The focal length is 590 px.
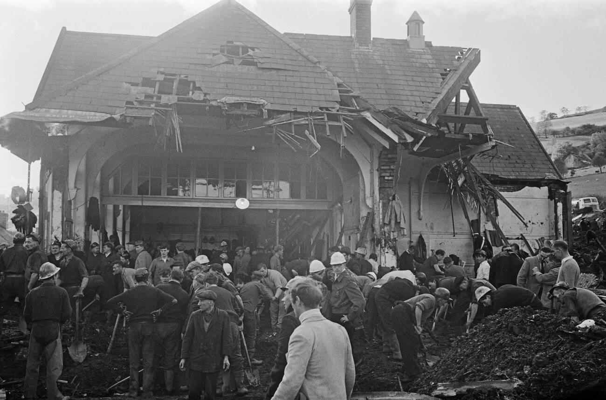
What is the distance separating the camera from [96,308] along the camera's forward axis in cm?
1091

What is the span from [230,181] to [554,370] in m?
10.8

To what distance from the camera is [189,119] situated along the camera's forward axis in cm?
1373

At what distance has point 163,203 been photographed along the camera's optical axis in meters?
15.6

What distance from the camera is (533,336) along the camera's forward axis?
8422mm

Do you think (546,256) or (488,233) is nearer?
(546,256)

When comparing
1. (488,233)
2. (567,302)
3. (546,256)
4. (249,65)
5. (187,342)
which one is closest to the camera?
(187,342)

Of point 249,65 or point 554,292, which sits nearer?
point 554,292

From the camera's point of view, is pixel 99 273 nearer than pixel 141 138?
Yes

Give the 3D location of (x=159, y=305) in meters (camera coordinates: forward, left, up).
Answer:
(8.77, 2.13, -1.56)

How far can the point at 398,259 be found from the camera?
14.3 m

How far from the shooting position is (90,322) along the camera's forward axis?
35.2 ft

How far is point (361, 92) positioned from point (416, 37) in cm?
443

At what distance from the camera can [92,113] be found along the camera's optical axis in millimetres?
12469

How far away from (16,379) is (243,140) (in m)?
8.37

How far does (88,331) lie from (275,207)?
6856 millimetres

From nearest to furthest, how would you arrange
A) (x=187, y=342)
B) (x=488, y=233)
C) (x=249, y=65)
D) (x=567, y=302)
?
1. (x=187, y=342)
2. (x=567, y=302)
3. (x=249, y=65)
4. (x=488, y=233)

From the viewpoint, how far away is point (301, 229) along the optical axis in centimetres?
1861

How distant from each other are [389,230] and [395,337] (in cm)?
453

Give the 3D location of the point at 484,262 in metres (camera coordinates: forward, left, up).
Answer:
(12.86, -3.94, -1.36)

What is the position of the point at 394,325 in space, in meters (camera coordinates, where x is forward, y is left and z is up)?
(9.48, -1.47, -2.01)

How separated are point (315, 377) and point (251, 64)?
11.5 metres

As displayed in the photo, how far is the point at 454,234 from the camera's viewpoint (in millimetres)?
17797
